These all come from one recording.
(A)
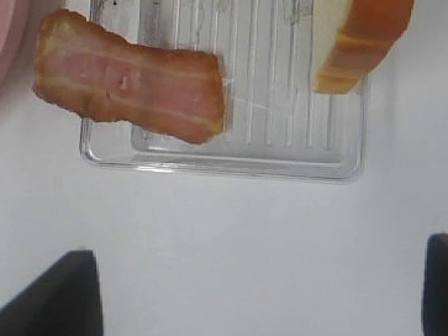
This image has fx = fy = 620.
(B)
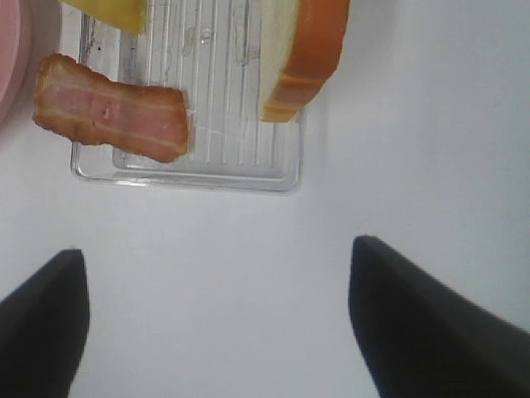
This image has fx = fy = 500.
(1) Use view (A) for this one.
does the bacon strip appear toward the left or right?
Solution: Left
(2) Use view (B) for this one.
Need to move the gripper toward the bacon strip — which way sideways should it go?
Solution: Left
